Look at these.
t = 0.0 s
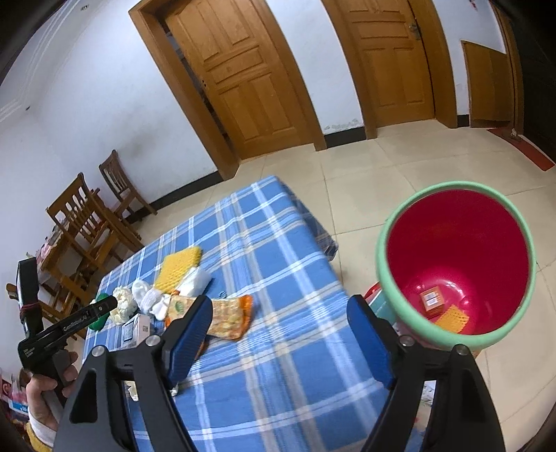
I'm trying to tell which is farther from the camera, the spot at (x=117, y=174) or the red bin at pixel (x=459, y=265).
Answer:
spot at (x=117, y=174)
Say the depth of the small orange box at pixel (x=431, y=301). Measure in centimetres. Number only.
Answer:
32.4
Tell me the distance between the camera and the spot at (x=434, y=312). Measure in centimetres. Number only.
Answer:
32.0
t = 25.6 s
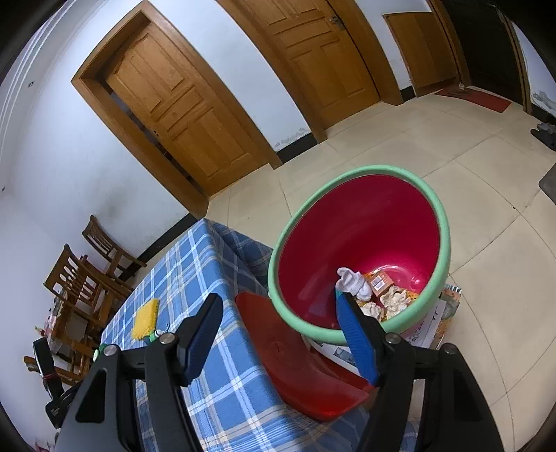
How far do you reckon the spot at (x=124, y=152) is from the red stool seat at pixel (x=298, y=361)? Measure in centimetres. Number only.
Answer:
200.2
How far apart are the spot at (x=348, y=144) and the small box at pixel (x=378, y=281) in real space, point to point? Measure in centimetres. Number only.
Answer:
135.1
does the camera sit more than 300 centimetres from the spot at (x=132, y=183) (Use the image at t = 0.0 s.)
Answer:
no
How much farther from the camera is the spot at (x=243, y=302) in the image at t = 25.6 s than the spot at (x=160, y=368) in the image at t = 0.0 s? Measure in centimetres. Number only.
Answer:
28.7
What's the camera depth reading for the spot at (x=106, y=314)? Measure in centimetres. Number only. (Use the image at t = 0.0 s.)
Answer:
32.4
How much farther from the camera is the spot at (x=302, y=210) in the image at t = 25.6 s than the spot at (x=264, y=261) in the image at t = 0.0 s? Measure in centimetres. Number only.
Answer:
7.0
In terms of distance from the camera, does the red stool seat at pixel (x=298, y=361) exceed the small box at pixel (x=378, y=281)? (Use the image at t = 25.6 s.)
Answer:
no
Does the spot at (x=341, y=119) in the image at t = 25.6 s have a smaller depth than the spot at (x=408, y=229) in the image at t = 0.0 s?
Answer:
no
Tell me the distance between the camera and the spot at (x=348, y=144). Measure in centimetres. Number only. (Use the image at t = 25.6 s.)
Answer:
141.6
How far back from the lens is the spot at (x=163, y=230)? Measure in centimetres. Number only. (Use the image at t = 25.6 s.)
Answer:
201.0
